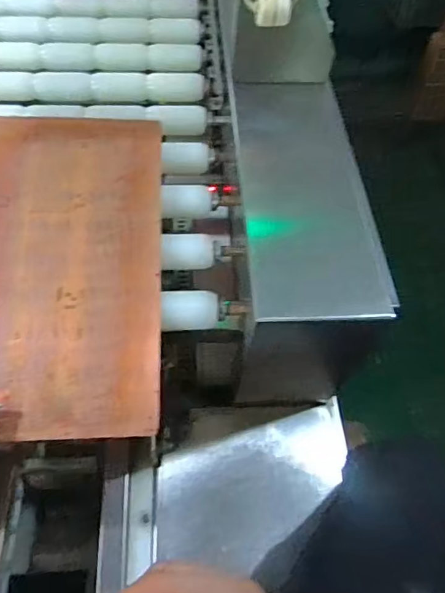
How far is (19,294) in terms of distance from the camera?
51.8 centimetres

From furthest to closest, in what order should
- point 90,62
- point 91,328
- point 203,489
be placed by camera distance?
1. point 90,62
2. point 203,489
3. point 91,328

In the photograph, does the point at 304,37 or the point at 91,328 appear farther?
the point at 304,37

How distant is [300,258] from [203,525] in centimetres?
36.2

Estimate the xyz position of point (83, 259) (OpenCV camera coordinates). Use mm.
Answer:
(-158, -44, 541)

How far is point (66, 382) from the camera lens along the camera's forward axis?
48.9 centimetres

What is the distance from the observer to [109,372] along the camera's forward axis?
49.6 cm

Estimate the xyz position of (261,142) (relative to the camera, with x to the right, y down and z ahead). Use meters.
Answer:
(0.050, -0.200, 0.605)

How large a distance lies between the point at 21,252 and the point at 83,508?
0.430 meters

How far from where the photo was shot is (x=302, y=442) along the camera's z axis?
0.713 m

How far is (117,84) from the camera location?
0.732 m

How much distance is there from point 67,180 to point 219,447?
411 millimetres

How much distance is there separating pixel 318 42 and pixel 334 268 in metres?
0.351

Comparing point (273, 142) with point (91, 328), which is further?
point (273, 142)

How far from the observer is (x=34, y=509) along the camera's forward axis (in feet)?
2.409

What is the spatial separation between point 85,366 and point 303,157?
357 millimetres

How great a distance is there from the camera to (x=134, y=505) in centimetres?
63.6

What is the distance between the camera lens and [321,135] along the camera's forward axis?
1.994ft

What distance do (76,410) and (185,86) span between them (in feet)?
1.742

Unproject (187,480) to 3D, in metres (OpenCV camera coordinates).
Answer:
(-0.047, 0.238, 0.665)

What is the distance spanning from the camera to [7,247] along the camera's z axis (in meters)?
0.538

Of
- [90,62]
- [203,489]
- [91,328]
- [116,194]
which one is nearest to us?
[91,328]

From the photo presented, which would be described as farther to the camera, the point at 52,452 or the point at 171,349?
the point at 171,349
